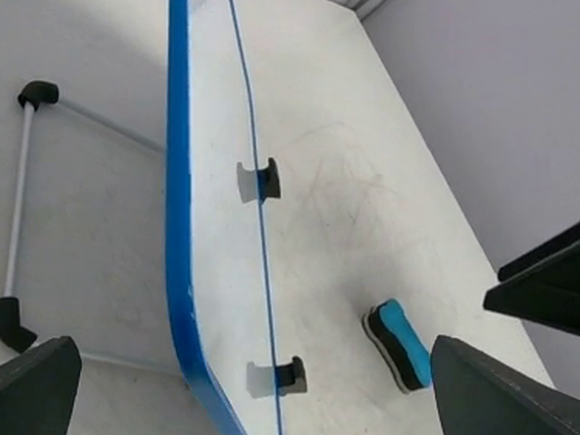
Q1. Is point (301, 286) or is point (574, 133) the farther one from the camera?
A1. Point (574, 133)

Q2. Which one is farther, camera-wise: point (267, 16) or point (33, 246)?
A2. Point (267, 16)

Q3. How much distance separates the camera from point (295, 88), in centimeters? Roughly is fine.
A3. Around 60 centimetres

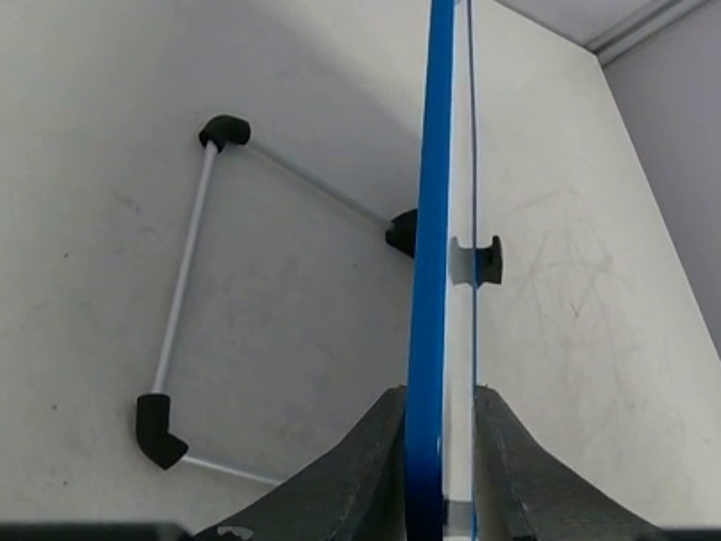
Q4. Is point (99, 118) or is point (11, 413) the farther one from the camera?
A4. Point (99, 118)

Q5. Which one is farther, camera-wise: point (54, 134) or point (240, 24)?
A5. Point (240, 24)

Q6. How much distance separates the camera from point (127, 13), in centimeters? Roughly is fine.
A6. Around 32 centimetres

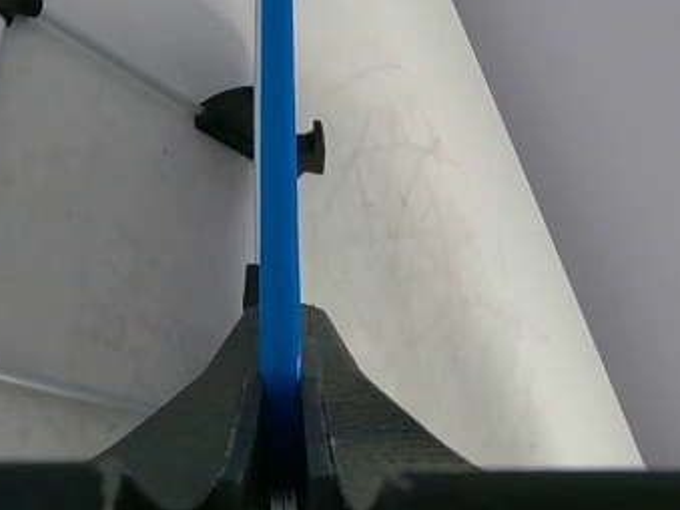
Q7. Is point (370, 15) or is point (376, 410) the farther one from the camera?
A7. Point (370, 15)

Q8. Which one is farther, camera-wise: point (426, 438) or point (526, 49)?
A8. Point (526, 49)

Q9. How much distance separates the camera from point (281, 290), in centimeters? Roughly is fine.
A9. Around 11 centimetres

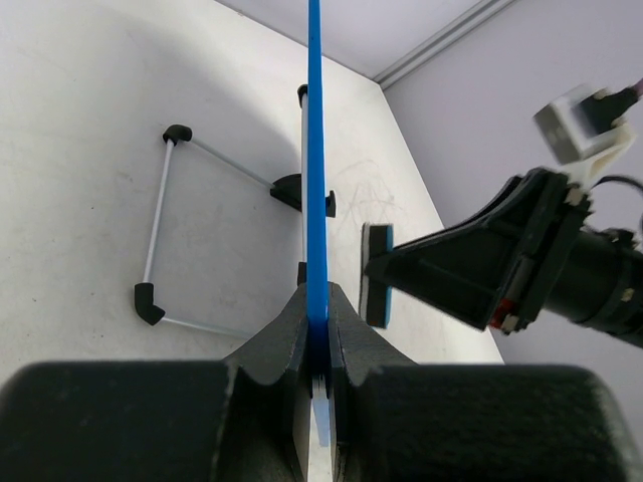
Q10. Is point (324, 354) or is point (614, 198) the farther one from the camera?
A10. Point (614, 198)

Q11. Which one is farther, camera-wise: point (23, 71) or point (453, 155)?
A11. Point (453, 155)

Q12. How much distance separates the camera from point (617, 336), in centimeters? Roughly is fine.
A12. Around 23 centimetres

